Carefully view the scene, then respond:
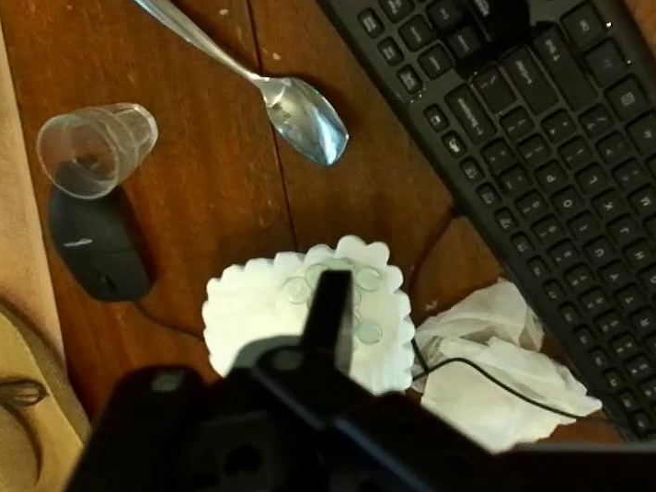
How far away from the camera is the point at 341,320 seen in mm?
135

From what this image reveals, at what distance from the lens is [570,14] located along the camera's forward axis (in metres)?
0.347

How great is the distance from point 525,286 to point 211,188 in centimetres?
22.0

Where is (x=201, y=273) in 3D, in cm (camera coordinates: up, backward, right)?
(-2.0, -50.5, -9.1)

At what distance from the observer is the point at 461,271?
0.449m

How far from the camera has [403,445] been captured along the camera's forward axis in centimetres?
8.7

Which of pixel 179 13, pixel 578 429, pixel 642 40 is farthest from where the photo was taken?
pixel 578 429

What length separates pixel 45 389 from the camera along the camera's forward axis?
55.4 cm

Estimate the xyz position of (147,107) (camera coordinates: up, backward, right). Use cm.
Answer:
(9.1, -45.5, -11.7)

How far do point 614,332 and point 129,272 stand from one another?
0.332 m

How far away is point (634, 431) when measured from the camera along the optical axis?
44.2 centimetres

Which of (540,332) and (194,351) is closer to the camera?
(540,332)

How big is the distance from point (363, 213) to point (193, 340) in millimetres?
179

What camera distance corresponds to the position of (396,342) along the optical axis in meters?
0.423

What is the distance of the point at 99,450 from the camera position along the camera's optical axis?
97 millimetres

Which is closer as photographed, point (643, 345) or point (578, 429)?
point (643, 345)

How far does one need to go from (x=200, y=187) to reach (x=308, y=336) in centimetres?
35.6

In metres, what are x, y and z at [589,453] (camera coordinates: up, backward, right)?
(-0.030, -0.094, 0.037)

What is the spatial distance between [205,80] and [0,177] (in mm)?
177

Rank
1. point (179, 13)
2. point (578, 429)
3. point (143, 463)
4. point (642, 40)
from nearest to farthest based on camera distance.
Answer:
point (143, 463), point (642, 40), point (179, 13), point (578, 429)

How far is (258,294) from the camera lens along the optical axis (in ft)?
1.440

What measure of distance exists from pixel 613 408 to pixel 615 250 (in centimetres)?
11.4

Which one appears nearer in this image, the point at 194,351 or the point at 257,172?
the point at 257,172
